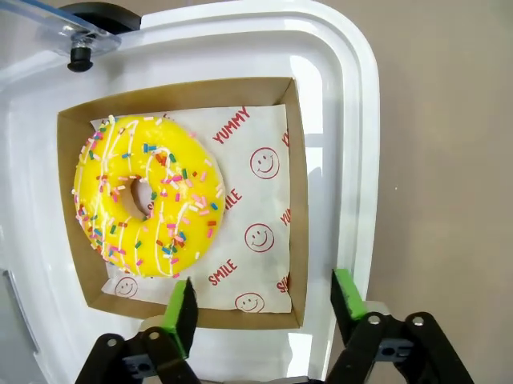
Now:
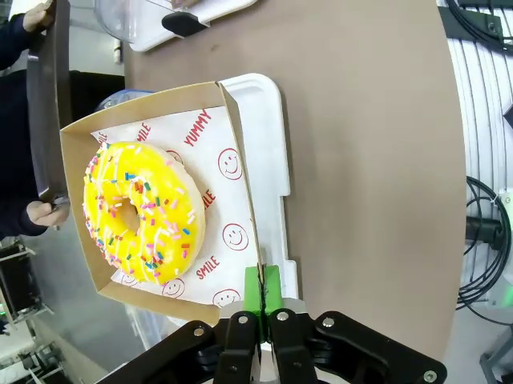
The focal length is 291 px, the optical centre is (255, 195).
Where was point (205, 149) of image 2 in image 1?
moved
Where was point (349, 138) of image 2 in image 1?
[478, 194]
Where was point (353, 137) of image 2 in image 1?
[482, 193]
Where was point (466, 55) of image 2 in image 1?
out of view
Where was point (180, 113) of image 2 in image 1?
moved
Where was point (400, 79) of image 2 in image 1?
out of view
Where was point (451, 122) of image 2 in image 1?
out of view
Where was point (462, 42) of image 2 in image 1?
out of view
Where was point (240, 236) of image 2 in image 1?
moved
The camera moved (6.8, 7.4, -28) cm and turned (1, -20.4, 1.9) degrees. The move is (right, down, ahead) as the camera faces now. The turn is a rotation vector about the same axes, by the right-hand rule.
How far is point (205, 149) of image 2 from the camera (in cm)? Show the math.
Match in image 1: it moved, so can't triangulate
Depth by eye ≈ 15.8 cm
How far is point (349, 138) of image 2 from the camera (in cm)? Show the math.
Match in image 1: (478, 194)
Lens distortion: too large to triangulate
Depth by eye ≈ 37.4 cm
